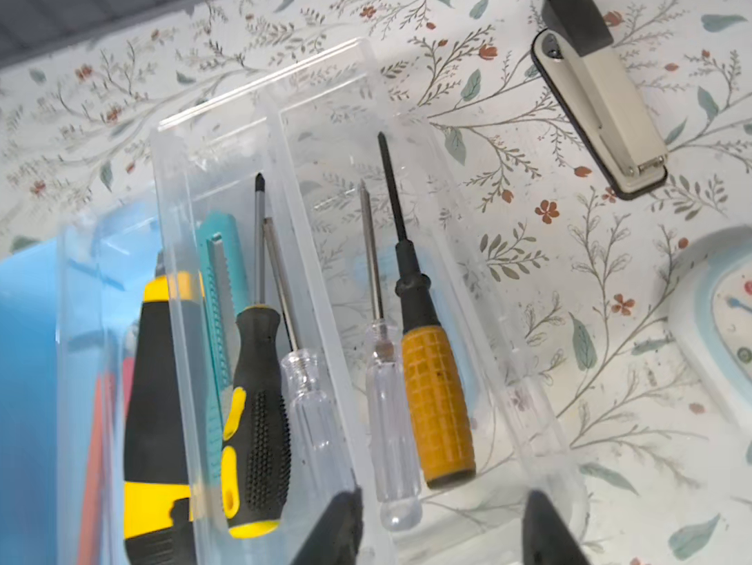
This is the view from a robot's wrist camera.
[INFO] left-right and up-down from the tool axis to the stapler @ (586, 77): 10cm to the right / 4cm up
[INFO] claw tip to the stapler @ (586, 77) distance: 30cm
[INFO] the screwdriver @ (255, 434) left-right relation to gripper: Left
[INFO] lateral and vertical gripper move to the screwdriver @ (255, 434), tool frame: 7cm to the left / 5cm down
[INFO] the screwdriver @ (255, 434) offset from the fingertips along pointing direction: 7cm
